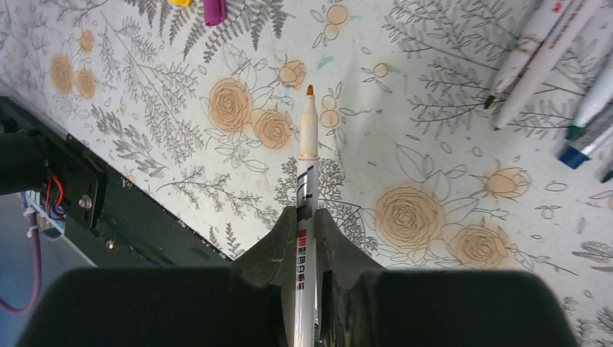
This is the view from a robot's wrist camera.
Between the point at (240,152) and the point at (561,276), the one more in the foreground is the point at (561,276).
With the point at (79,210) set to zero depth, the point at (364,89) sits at -0.141m.
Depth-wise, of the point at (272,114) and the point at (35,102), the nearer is the point at (272,114).
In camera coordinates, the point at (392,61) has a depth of 0.175m.
